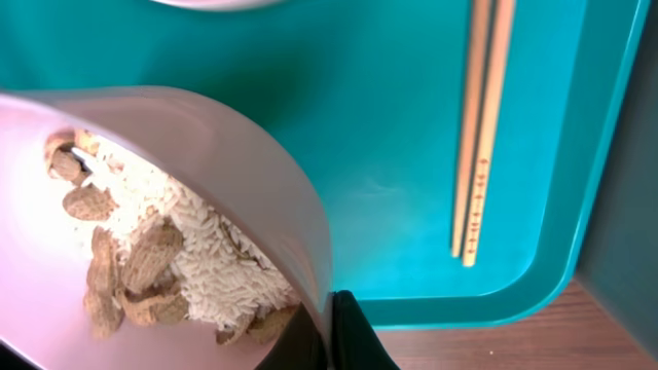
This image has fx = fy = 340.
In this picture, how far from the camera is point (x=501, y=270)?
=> That's 216 mm.
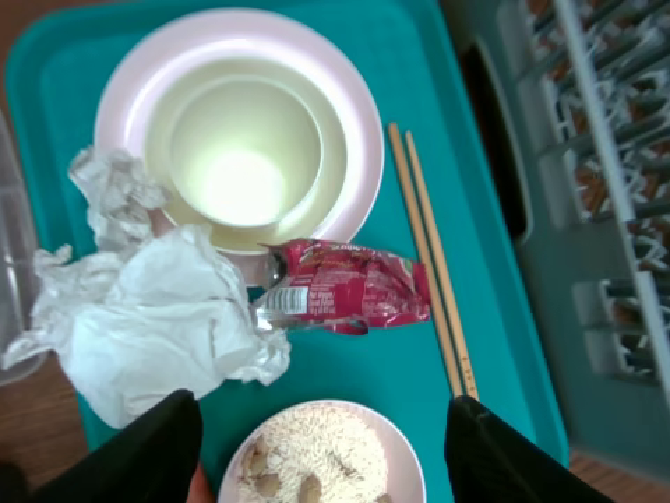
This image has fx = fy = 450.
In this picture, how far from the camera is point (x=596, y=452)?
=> That's 310 mm.
